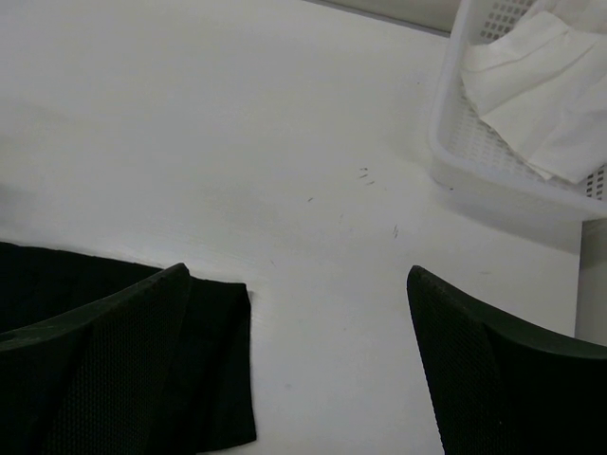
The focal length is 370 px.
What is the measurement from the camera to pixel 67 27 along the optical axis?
598mm

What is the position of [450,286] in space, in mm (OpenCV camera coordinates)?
(43, 19, 114)

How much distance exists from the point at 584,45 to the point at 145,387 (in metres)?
0.643

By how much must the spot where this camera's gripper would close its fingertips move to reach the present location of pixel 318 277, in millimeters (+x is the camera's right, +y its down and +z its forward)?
(13, 45, 304)

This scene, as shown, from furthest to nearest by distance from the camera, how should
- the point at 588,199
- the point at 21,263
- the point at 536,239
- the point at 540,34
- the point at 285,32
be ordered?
the point at 285,32, the point at 540,34, the point at 536,239, the point at 21,263, the point at 588,199

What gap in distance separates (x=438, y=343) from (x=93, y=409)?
92 mm

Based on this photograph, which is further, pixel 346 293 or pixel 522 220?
pixel 522 220

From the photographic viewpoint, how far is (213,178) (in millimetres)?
499

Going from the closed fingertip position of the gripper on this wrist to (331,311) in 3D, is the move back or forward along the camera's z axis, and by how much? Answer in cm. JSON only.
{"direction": "forward", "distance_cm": 29.0}

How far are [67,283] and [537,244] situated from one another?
1.883ft

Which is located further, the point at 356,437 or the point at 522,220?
the point at 522,220

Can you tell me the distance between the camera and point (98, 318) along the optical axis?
89 millimetres

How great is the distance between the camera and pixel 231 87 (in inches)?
21.94

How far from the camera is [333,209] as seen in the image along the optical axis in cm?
48.8

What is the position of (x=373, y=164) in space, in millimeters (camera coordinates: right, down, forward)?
(84, -83, 514)

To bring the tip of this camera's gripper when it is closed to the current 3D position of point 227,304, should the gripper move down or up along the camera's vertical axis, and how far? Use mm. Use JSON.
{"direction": "down", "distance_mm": 72}

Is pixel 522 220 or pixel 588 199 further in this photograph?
pixel 522 220

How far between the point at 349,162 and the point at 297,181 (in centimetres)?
7.8

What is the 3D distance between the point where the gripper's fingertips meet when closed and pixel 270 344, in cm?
30.1

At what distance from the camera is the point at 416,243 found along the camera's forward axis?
47.2 cm

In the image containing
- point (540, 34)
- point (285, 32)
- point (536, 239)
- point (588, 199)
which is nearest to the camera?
point (588, 199)

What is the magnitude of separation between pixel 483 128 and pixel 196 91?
424mm

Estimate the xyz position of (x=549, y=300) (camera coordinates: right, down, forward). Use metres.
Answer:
(0.289, 0.093, 0.448)

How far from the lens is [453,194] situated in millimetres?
498

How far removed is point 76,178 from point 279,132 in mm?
281

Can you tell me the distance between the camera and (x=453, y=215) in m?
0.488

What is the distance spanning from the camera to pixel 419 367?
41.8 cm
